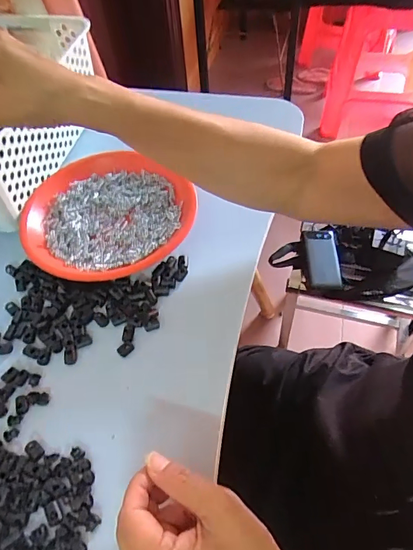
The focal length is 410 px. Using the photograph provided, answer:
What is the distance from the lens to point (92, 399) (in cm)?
35.8

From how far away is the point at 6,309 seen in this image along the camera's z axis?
1.366 ft

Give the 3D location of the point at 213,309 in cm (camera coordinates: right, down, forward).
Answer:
(0.7, 3.5, 40.8)

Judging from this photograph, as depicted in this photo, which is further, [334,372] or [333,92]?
[333,92]

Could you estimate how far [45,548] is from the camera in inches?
11.24

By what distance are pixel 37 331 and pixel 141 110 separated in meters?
0.228

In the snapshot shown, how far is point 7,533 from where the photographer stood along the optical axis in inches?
11.43

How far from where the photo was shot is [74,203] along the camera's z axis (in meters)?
0.486

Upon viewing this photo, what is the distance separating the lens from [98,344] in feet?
1.275

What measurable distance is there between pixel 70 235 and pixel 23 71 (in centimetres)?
18.4

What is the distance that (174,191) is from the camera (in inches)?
18.95

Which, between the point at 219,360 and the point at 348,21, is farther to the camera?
the point at 348,21

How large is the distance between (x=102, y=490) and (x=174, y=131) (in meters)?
0.297

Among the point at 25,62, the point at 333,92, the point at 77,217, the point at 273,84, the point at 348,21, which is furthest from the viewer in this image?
the point at 273,84

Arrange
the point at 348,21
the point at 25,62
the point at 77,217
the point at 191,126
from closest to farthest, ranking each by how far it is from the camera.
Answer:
1. the point at 25,62
2. the point at 191,126
3. the point at 77,217
4. the point at 348,21

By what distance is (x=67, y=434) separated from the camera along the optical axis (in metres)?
0.338

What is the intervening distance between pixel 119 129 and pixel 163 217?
0.135m

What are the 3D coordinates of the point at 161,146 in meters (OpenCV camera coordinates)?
(-0.040, -0.114, 0.361)

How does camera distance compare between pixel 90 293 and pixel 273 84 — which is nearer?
pixel 90 293

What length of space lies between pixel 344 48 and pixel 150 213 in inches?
48.83

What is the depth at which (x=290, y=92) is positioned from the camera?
1.766 metres

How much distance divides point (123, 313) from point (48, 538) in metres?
0.191

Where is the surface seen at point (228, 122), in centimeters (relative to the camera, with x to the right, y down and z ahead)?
(2.0, -13.9, 37.0)
